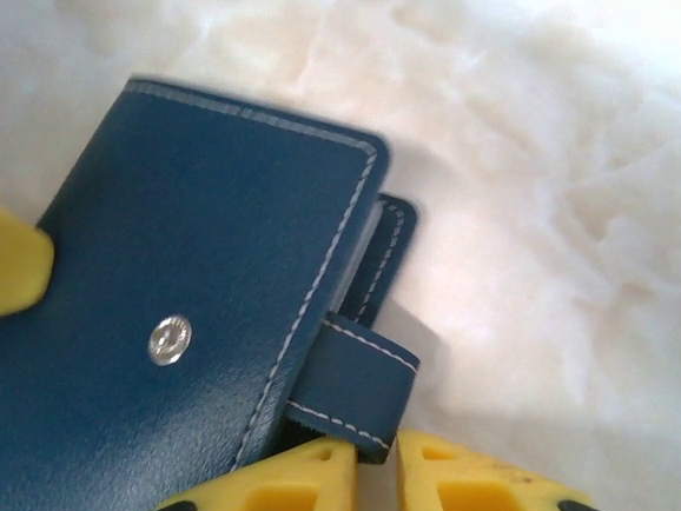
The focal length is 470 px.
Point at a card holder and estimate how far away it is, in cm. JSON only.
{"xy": [184, 338], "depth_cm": 8.6}
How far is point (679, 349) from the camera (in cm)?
10.6
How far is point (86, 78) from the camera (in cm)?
12.7
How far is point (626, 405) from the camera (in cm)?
10.3
